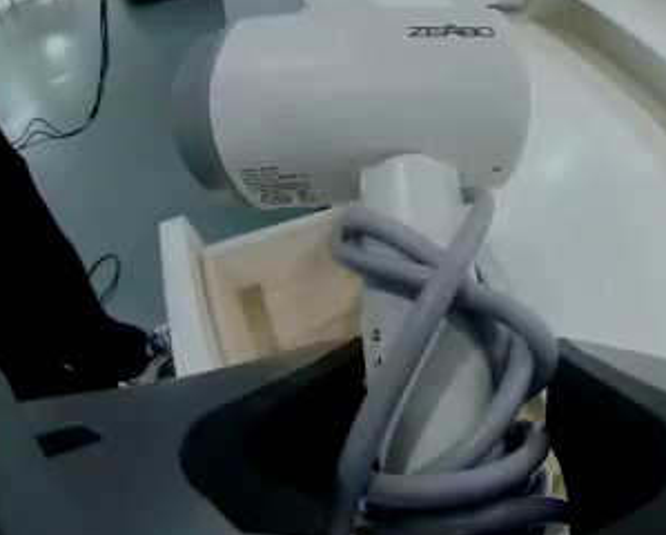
Q: I want to know how far the drawer is from the camera. If something is missing from the image, reply "can't see it".
A: approximately 31.6 cm
